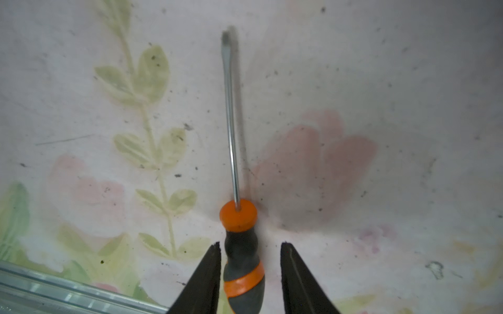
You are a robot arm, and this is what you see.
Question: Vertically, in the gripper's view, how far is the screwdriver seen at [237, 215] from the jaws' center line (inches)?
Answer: up 0.9

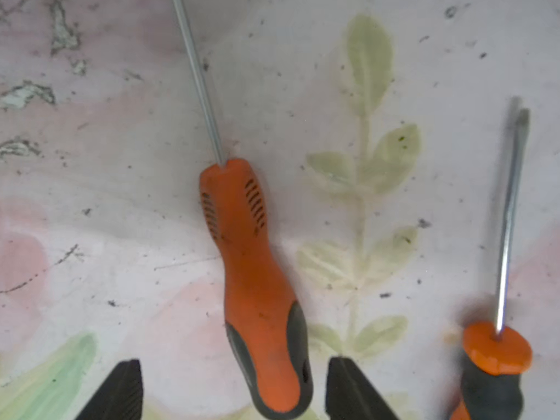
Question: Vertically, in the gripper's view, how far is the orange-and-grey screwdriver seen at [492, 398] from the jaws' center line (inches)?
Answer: down 1.3

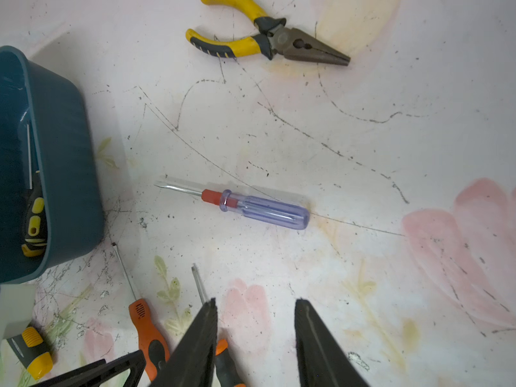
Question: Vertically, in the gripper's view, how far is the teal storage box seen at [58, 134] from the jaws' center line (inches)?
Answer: up 1.2

